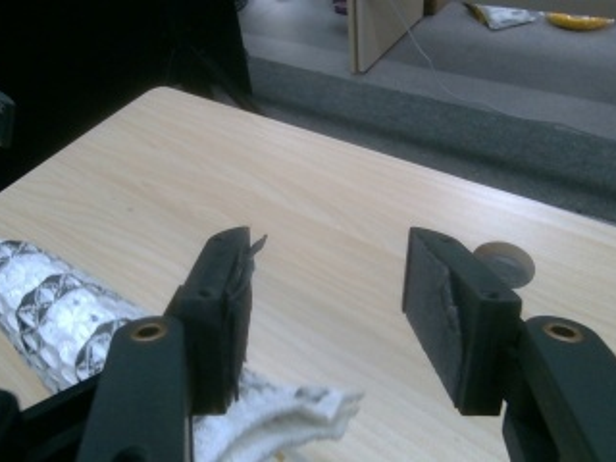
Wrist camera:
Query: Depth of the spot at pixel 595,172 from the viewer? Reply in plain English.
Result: The spot at pixel 595,172 is at a depth of 124.5 centimeters.
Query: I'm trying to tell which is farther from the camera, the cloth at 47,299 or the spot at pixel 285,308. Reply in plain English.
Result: Comparing the spot at pixel 285,308 and the cloth at 47,299, the more distant object is the spot at pixel 285,308.
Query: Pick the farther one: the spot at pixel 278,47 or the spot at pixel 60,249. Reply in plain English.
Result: Comparing how far the spot at pixel 278,47 and the spot at pixel 60,249 are from the camera, the farther is the spot at pixel 278,47.
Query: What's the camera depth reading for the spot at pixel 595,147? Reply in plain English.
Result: The distance from the camera to the spot at pixel 595,147 comes out to 130.6 centimeters.
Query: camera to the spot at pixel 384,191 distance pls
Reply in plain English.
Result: From the viewpoint of this photo, the spot at pixel 384,191 is 42.9 centimeters away.
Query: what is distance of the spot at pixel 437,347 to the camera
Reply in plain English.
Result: The depth of the spot at pixel 437,347 is 8.6 centimeters.
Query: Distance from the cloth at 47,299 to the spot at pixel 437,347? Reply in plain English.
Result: The spot at pixel 437,347 and the cloth at 47,299 sit about 12.8 centimeters from each other.
